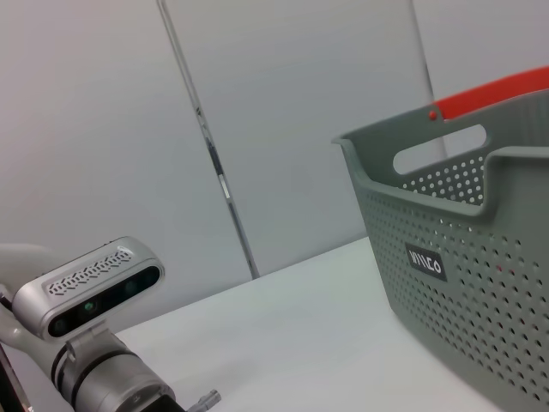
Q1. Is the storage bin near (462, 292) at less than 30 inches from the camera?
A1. yes

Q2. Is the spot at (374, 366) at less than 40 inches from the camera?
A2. yes

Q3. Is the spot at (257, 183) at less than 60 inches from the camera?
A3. yes

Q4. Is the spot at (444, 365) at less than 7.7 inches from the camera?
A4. no

